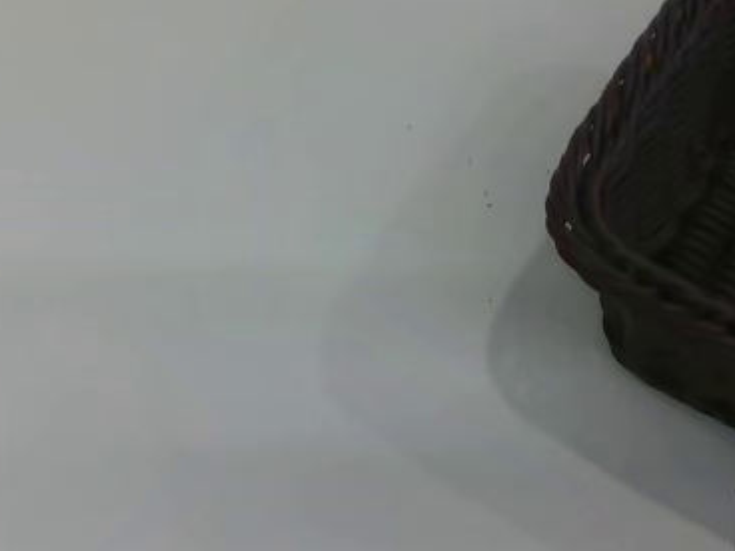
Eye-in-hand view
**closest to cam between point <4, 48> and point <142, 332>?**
point <142, 332>

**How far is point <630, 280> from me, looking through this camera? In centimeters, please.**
38.2

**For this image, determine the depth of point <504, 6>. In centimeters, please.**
57.0

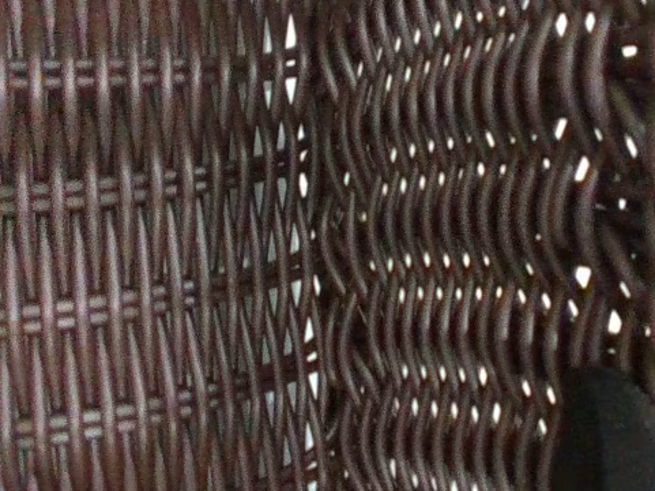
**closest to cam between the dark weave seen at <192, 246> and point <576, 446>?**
point <576, 446>

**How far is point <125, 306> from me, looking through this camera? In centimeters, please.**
18.9

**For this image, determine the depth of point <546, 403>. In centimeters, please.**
13.1

